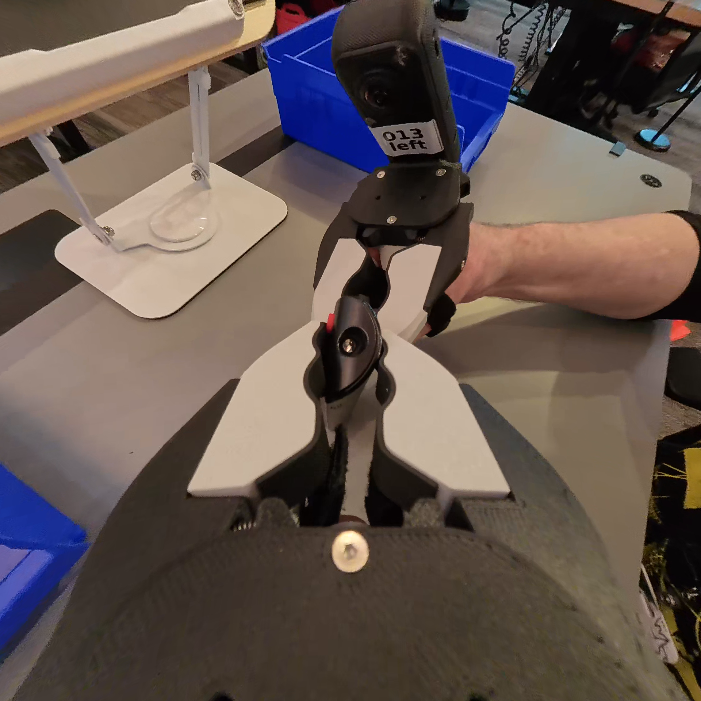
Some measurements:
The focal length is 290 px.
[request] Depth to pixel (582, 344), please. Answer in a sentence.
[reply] The camera sees pixel (582, 344) at a depth of 33.3 cm.
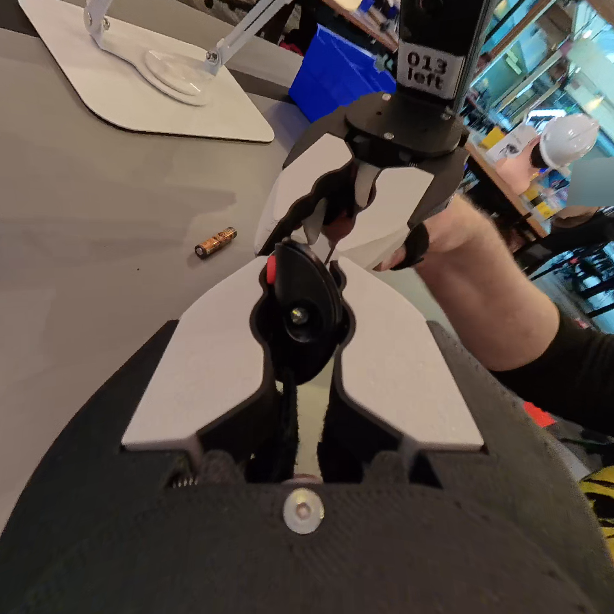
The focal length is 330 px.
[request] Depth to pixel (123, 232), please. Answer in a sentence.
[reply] The camera sees pixel (123, 232) at a depth of 22.2 cm.
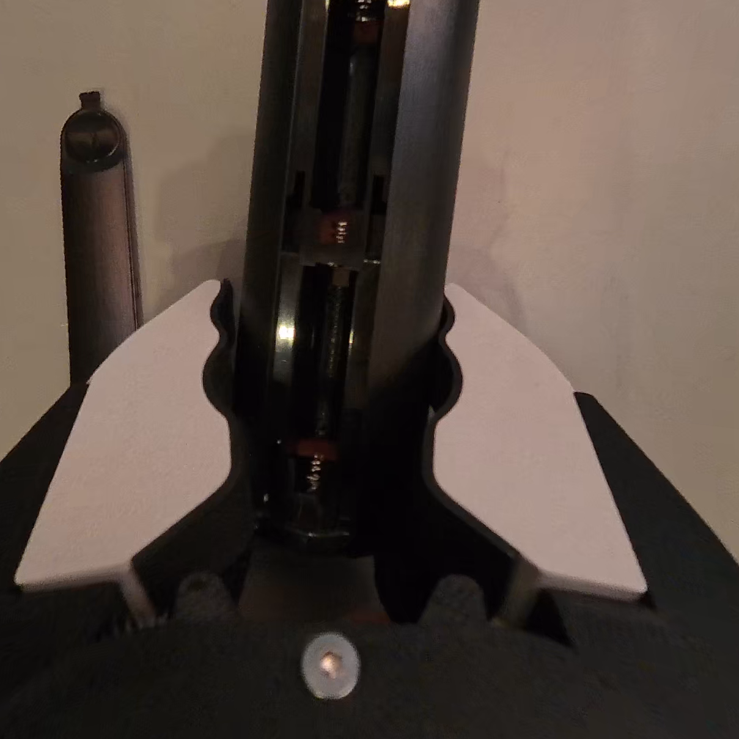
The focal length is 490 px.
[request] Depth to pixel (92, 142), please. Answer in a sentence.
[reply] The camera sees pixel (92, 142) at a depth of 13.5 cm.
